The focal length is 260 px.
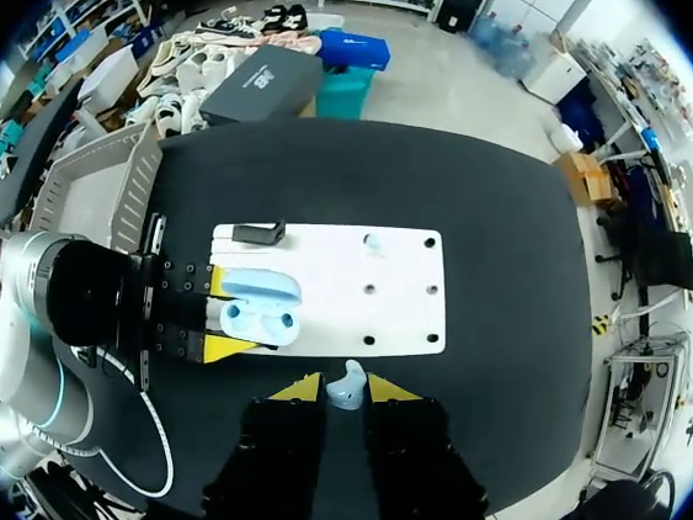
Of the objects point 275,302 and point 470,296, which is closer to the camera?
point 275,302

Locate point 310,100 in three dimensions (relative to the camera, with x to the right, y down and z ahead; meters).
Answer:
(-0.108, -0.493, 0.687)

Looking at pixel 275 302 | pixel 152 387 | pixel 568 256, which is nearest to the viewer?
pixel 275 302

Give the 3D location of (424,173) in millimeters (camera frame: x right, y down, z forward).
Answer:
(115, -131, 362)

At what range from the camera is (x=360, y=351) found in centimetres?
28.9

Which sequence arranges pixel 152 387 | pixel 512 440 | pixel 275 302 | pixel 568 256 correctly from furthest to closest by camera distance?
pixel 568 256 → pixel 512 440 → pixel 152 387 → pixel 275 302

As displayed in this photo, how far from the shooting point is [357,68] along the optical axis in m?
1.00

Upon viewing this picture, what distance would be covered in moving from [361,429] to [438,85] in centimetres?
200.5

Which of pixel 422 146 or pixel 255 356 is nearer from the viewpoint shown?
pixel 255 356

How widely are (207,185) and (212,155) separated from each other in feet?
0.18

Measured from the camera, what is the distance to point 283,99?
1.802ft

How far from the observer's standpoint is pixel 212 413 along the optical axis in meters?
0.26

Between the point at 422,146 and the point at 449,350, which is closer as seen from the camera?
the point at 449,350

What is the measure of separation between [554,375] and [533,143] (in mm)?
1904

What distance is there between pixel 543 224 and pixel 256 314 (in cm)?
47.7

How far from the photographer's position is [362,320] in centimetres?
29.8

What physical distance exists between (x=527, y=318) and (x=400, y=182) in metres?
0.28

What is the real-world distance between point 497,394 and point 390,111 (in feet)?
4.93

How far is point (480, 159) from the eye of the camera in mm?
383

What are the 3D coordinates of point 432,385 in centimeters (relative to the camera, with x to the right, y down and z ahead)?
(11.2, 15.9, 29.3)

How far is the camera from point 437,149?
0.38 meters

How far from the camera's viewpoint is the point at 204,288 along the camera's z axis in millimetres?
147

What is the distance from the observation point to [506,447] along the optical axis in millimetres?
276
